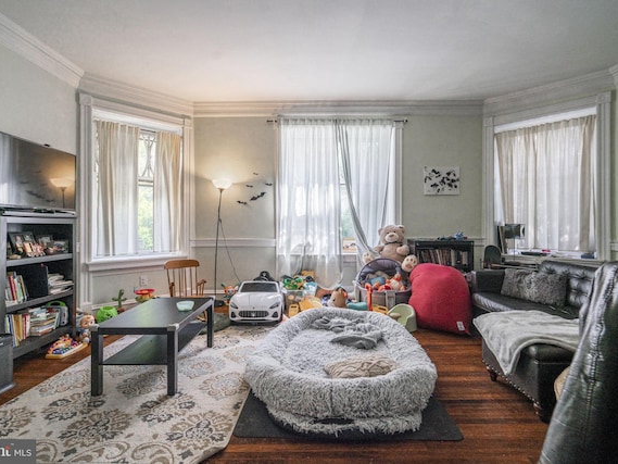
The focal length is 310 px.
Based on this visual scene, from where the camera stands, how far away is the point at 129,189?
157 inches

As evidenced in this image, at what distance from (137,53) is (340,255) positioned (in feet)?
10.8

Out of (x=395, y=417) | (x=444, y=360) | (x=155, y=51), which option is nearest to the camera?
(x=395, y=417)

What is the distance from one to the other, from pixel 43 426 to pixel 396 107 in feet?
15.5

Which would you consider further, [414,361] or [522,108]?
[522,108]

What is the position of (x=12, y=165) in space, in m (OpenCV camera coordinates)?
(-2.42, -0.54, 2.49)

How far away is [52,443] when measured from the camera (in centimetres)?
153

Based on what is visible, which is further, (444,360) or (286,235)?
(286,235)

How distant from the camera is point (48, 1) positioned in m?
2.40

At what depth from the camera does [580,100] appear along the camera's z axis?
369 cm

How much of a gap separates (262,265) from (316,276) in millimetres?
795

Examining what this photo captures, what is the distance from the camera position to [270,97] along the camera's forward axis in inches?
165

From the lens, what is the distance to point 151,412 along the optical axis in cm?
180

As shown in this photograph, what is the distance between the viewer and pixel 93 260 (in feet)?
12.0

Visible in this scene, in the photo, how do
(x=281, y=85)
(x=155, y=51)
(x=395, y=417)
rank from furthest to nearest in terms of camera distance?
(x=281, y=85) → (x=155, y=51) → (x=395, y=417)

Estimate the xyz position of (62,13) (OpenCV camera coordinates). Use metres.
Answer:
(-2.04, -1.81, 2.54)

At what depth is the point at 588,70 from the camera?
3487mm

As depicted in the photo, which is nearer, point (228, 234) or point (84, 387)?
point (84, 387)

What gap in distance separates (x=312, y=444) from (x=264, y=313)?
1842mm

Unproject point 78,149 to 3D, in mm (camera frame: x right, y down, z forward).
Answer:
(-2699, -968, 3590)

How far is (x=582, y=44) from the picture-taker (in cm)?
297

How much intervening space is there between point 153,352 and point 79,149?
2826 mm

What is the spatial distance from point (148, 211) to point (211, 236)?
885 mm
